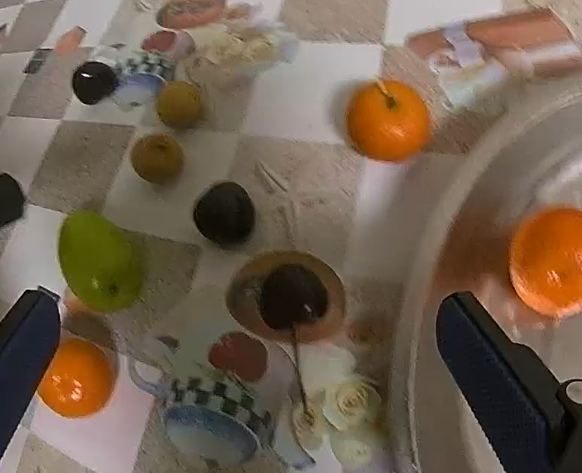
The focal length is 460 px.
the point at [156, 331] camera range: 21 cm.
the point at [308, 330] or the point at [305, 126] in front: The point at [308, 330].
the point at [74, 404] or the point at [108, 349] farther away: The point at [108, 349].
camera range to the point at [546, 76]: 20 cm.
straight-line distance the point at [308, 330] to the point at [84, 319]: 11 cm.
